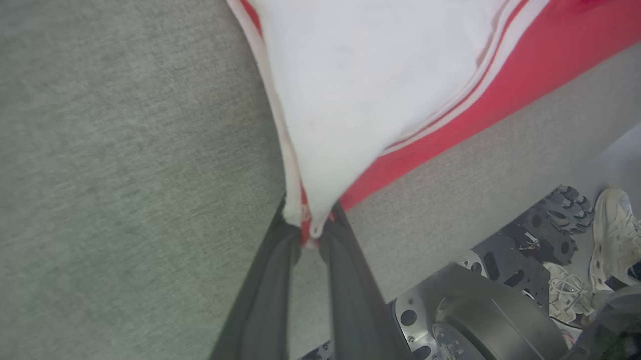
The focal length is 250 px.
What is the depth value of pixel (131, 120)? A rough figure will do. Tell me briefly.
Pixel (131, 120) lies at roughly 93 millimeters from the camera.
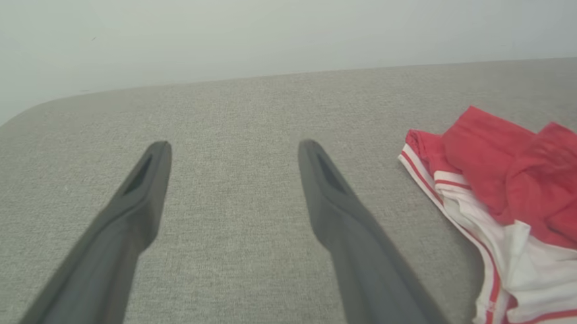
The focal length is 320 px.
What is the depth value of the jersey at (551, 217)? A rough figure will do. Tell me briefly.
The jersey at (551, 217) lies at roughly 217 millimeters from the camera.
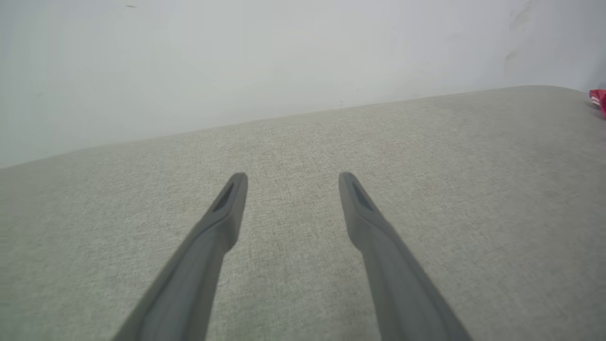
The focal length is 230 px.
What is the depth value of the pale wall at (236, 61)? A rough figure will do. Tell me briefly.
The pale wall at (236, 61) lies at roughly 446 millimeters from the camera.
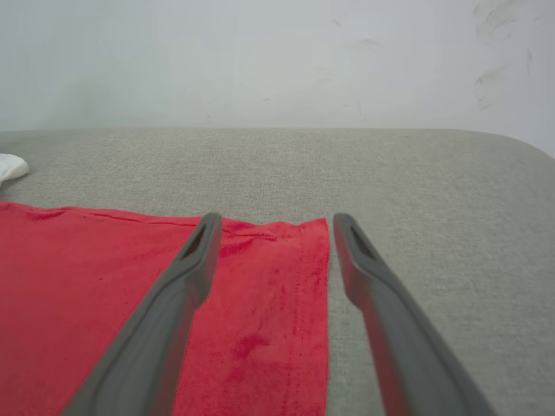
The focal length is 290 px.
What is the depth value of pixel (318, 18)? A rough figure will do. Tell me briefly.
Pixel (318, 18) lies at roughly 417 millimeters from the camera.
